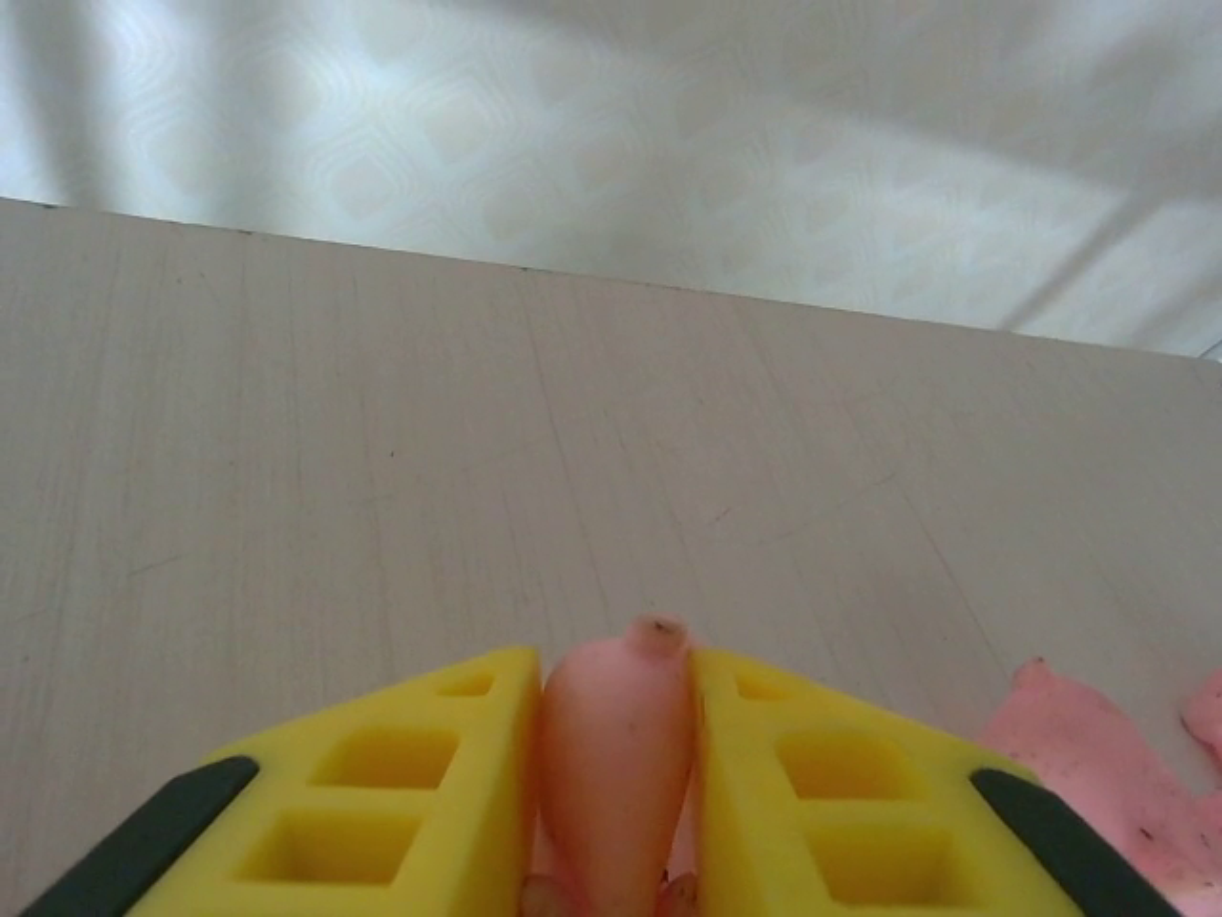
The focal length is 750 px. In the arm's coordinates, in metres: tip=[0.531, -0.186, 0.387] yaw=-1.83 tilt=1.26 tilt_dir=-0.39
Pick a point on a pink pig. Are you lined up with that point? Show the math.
Pink pig: at (611, 767)
Where the gripper would land, going straight down: (615, 688)
Offset right in the image ≈ -0.003 m
Offset up in the image ≈ -0.012 m
Image right, in the arm's axes = (cos(yaw), sin(yaw)) = (cos(-1.83), sin(-1.83)) = (-0.256, -0.967)
Image up, in the arm's axes = (-sin(yaw), cos(yaw)) = (0.967, -0.256)
Move = offset right * image right + offset up * image up = -0.003 * (-0.256, -0.967) + (-0.012) * (0.967, -0.256) = (-0.011, 0.006) m
Target = tip + move = (0.531, -0.186) + (-0.011, 0.006) = (0.520, -0.180) m
Distance to move = sqrt((-0.011)^2 + 0.006^2) = 0.013 m
Lined up (within 0.02 m)? 0.013 < 0.02, so yes
